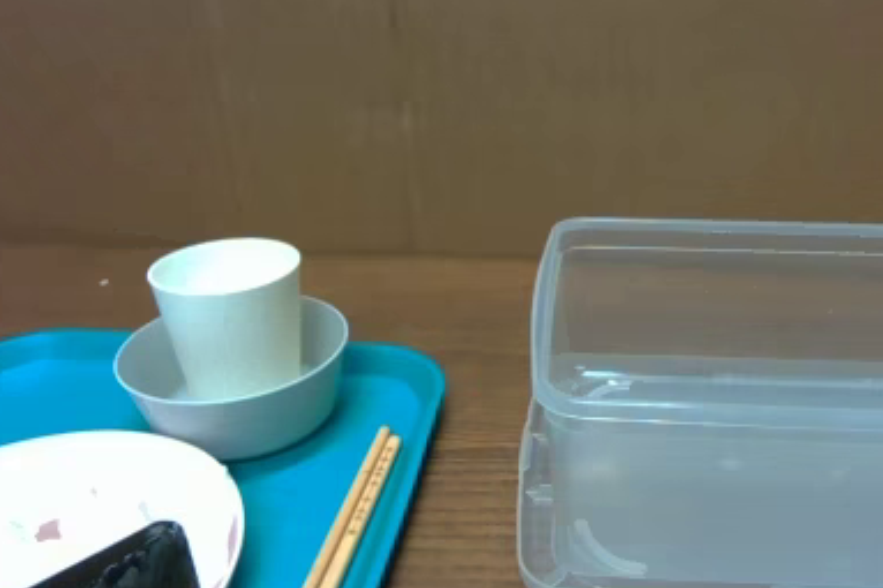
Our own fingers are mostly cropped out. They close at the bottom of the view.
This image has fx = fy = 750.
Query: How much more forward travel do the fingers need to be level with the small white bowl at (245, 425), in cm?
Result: 23.4
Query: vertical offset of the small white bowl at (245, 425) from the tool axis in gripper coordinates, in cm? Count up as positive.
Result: -14.1
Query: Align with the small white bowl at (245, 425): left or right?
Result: left
